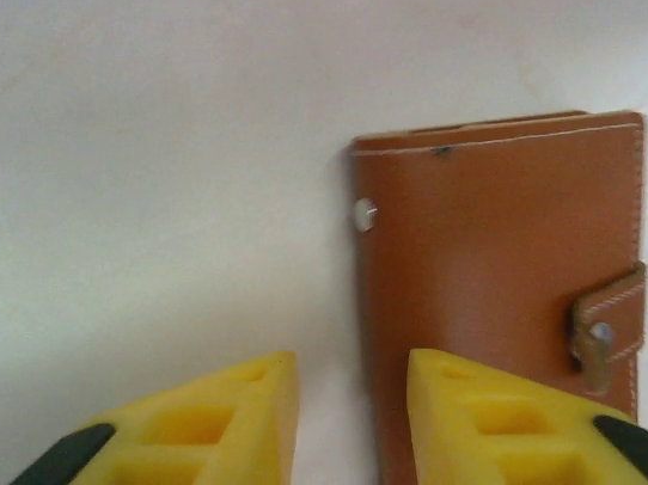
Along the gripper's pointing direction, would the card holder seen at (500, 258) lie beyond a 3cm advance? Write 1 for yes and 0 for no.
0

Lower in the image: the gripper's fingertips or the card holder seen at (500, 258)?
the gripper's fingertips

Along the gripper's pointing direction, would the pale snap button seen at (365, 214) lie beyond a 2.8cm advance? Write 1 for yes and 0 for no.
0

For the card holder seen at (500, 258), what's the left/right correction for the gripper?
right 3cm

